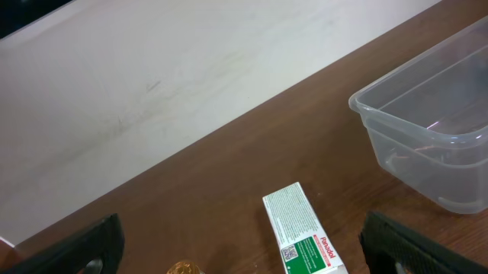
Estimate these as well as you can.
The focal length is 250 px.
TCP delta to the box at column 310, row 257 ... 0.061 metres right; 0.126 metres down; 0.084 metres forward
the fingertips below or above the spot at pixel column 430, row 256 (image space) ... above
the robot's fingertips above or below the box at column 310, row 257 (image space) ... above
